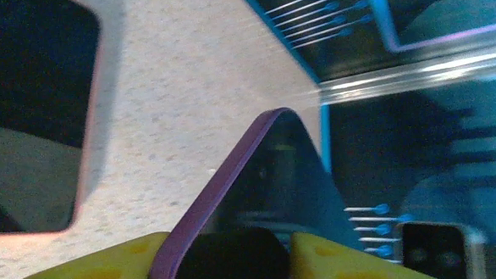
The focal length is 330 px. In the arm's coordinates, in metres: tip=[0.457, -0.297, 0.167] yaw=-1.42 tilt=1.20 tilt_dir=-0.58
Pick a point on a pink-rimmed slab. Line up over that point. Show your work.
Pink-rimmed slab: pixel (26, 97)
Spot straight below the gripper: (229, 252)
Offset right in the picture ≈ 0.002 m
Offset up in the picture ≈ 0.077 m
Picture right, in the arm's axes = (cos(yaw), sin(yaw)) = (cos(-1.42), sin(-1.42)) = (0.150, -0.989)
Picture up, in the arm's axes = (-sin(yaw), cos(yaw)) = (0.989, 0.150)
Move = offset right × picture right + offset up × picture up = 0.002 × (0.150, -0.989) + 0.077 × (0.989, 0.150) = (0.076, 0.010) m
New position = tip + move = (0.457, -0.297) + (0.076, 0.010) = (0.533, -0.287) m
Length of the move = √(0.076² + 0.010²) = 0.077 m
Lined up to begin with (within 0.02 m)? 0.077 ≥ 0.02, so no
